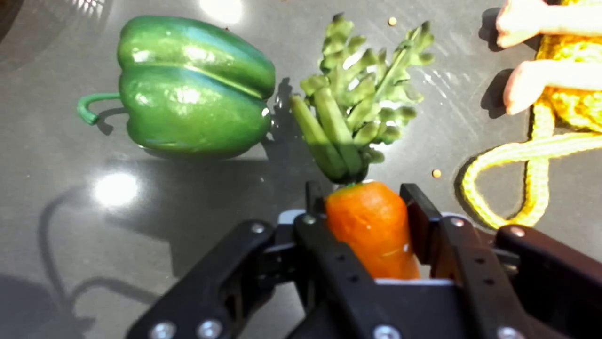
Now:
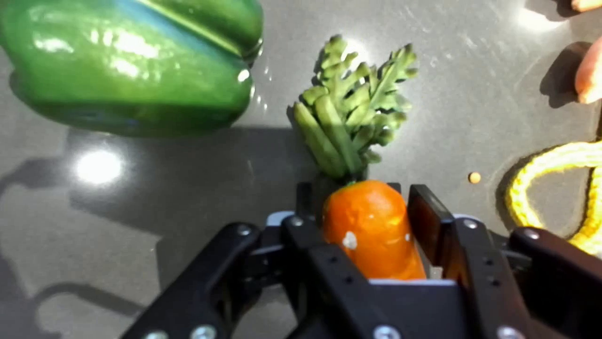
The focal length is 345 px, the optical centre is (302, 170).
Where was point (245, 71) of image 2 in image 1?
[266, 109]
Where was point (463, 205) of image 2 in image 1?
[429, 195]
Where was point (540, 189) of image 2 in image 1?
[487, 180]
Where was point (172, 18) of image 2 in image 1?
[220, 80]
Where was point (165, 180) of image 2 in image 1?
[208, 186]
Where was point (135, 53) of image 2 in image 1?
[200, 104]
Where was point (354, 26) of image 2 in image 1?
hidden
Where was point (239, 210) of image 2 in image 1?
[262, 206]
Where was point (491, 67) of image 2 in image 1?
[443, 91]
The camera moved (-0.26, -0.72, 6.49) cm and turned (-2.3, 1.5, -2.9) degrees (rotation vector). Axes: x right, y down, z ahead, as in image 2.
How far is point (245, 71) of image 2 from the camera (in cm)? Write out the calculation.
In image 1: (266, 109)
Lens distortion: small
With the camera's turn undone = (266, 109) rotated by (2.3, -1.5, 2.9) degrees = (260, 92)
Disparity in y = 92 - 71 = 21 px
Pixels from centre = 92 - 170 = -78 px
Depth = (focal length * move down - pixels from centre * move ahead) / disparity = (345 * (-0.72) - (-78) * 6.49) / 21 = (-248.4 - (-506.22)) / 21 = 257.82 / 21 = 12.3 cm
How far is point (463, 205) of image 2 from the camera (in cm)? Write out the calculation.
In image 1: (429, 195)
Lens distortion: small
With the camera's turn undone = (429, 195) rotated by (2.3, -1.5, 2.9) degrees = (417, 187)
Disparity in x = 417 - 463 = -46 px
Pixels from centre = 417 - 302 = 115 px
Depth = (focal length * move right - pixels from centre * move ahead) / disparity = (345 * (-0.26) - 115 * 6.49) / (-46) = (-89.7 - 746.35) / (-46) = -836.05 / (-46) = 18.2 cm
